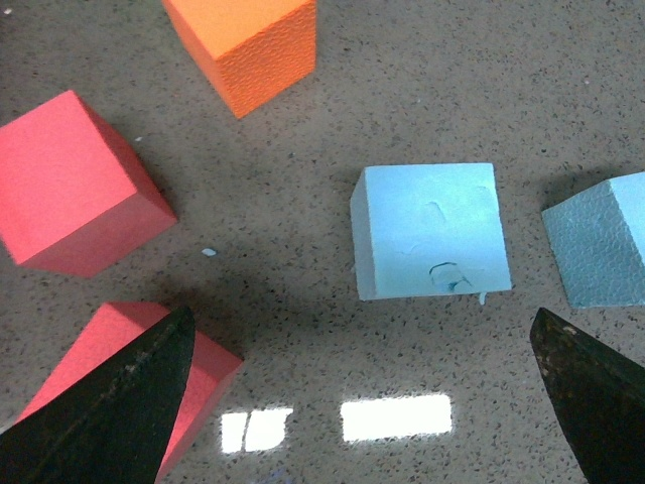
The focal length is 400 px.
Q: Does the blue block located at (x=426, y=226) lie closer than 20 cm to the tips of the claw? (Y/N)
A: Y
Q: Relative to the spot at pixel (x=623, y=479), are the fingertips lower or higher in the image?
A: higher
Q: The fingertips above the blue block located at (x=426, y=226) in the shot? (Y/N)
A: N
